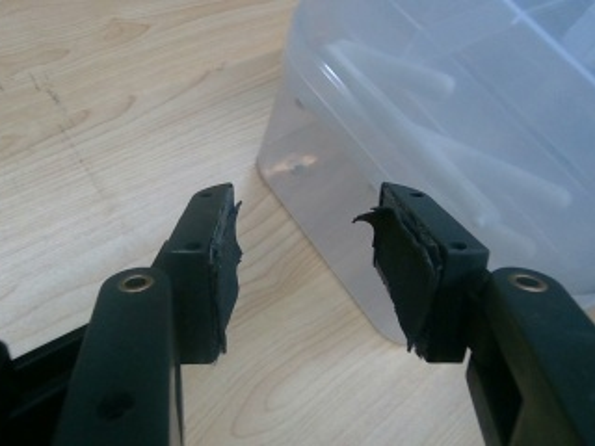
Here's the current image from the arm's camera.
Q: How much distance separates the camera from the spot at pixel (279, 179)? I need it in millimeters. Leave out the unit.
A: 268
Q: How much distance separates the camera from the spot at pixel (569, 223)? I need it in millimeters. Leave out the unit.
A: 145
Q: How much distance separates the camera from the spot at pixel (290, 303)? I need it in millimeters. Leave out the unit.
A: 252
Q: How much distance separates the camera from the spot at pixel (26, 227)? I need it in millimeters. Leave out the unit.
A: 225
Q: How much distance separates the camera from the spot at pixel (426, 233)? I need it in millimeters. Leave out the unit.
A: 88
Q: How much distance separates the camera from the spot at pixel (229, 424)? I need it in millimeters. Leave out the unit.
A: 212
